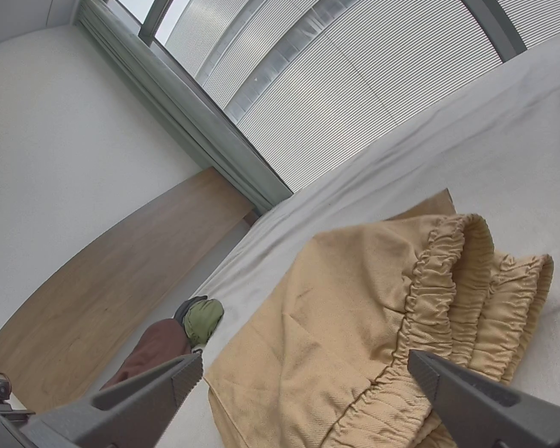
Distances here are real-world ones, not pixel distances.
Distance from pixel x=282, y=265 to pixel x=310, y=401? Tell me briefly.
Straight line: 328 millimetres.
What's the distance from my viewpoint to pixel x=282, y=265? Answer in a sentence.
It's about 419 millimetres away.
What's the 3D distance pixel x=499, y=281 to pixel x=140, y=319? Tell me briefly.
Around 1034 millimetres, point to point.
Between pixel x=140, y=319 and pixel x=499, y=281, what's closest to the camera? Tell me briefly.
Closer: pixel x=499, y=281
